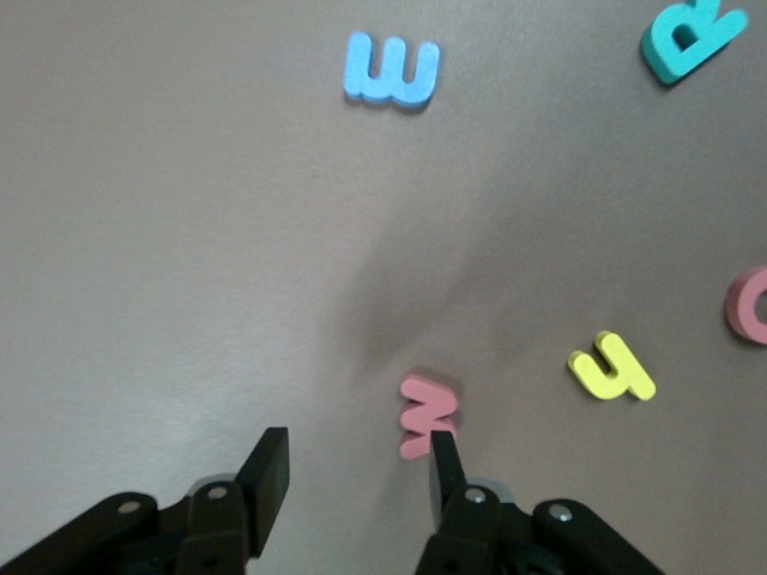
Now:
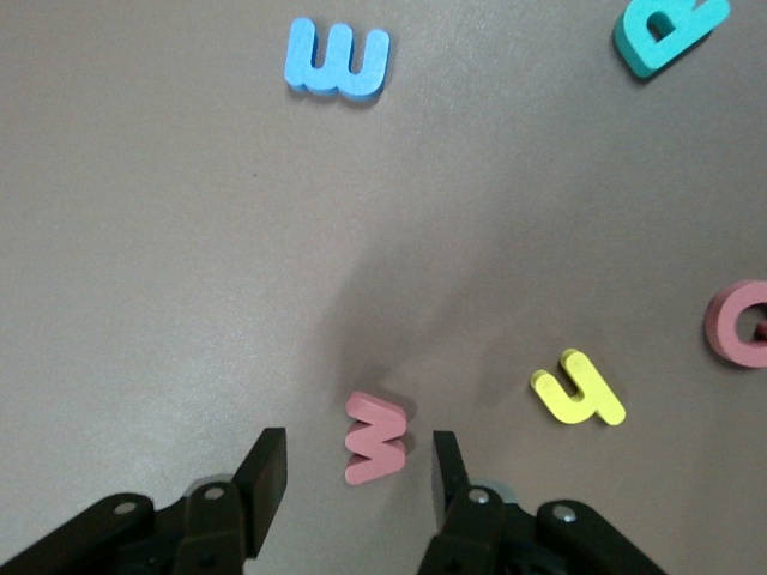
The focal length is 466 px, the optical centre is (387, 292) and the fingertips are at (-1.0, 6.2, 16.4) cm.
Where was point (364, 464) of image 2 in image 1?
[418, 440]
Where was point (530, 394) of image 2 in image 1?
[568, 373]
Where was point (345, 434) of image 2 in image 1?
[400, 412]
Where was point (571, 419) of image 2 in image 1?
[606, 395]
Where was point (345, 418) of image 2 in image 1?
[399, 398]
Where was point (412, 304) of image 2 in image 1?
[459, 292]
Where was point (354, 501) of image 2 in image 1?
[408, 474]
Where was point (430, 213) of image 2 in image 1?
[475, 209]
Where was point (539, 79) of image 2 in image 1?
[574, 86]
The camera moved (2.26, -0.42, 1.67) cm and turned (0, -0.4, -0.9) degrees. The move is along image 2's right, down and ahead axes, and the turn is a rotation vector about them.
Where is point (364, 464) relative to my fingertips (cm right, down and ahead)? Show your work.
In image 1: (418, 440)
Lens distortion: small
Corrected for the turn = (418, 440) rotated by (0, 0.4, 0.9) degrees = (419, 441)
Disparity in x = 419 - 364 = 55 px
Pixels from centre = 419 - 387 = 32 px
Depth = (focal length · move right - pixels from centre · move ahead) / disparity = (466 · 2.26 - 32 · 1.67) / 55 = (1053.16 - 53.44) / 55 = 999.72 / 55 = 18.2 cm
Right of the camera = (x - centre x) · depth / focal length = (364 - 387) · 18.2 / 466 = -0.9 cm
Down from the camera = (y - centre y) · depth / focal length = (464 - 292) · 18.2 / 466 = 6.7 cm
Offset = (right, down, depth) - fingertips = (-0.9, 6.7, 18.2) - (-1.0, 6.2, 16.4) = (0.1, 0.5, 1.8) cm
If I closed now, would that point be between the fingertips? no
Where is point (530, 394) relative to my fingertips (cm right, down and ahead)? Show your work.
In image 1: (568, 373)
Lens distortion: small
Corrected for the turn = (568, 373) rotated by (0, 0.4, 0.9) degrees = (570, 376)
Disparity in x = 570 - 530 = 40 px
Pixels from centre = 570 - 387 = 183 px
Depth = (focal length · move right - pixels from centre · move ahead) / disparity = (466 · 2.26 - 183 · 1.67) / 40 = (1053.16 - 305.61) / 40 = 747.55 / 40 = 18.7 cm
Right of the camera = (x - centre x) · depth / focal length = (530 - 387) · 18.7 / 466 = 5.7 cm
Down from the camera = (y - centre y) · depth / focal length = (394 - 292) · 18.7 / 466 = 4.1 cm
Offset = (right, down, depth) - fingertips = (5.7, 4.1, 18.7) - (-1.0, 6.2, 16.4) = (6.7, -2.1, 2.3) cm
If I closed now, would that point be between the fingertips? no
